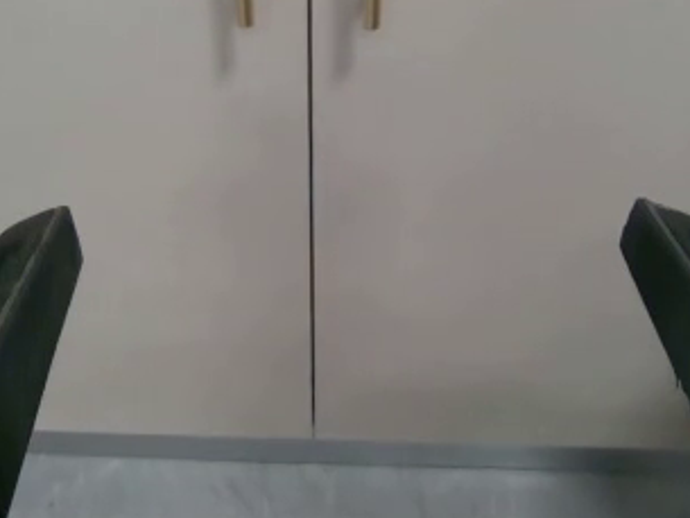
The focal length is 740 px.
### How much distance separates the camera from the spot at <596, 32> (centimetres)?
47.6

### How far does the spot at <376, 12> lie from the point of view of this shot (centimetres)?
44.1

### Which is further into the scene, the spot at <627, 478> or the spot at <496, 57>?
spot at <627, 478>

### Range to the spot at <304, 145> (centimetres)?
52.6

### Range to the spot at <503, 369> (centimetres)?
67.0

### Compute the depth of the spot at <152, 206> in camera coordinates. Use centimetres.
55.9

